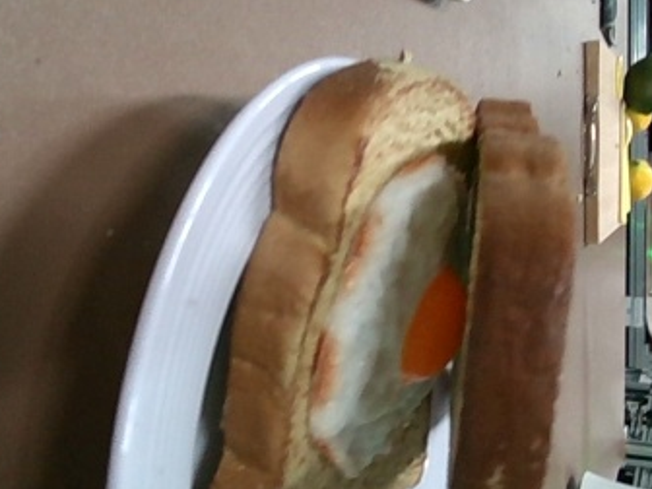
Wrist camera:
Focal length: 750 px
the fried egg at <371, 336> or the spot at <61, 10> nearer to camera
the spot at <61, 10>
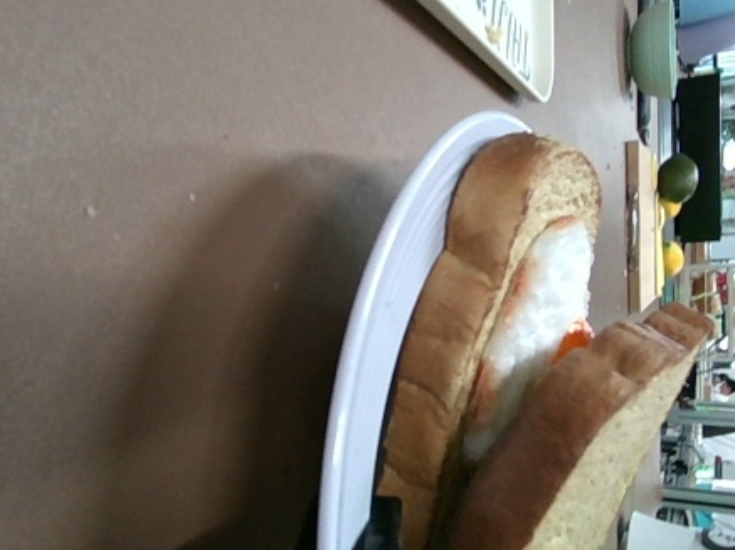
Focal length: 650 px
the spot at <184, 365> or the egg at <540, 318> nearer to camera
the spot at <184, 365>
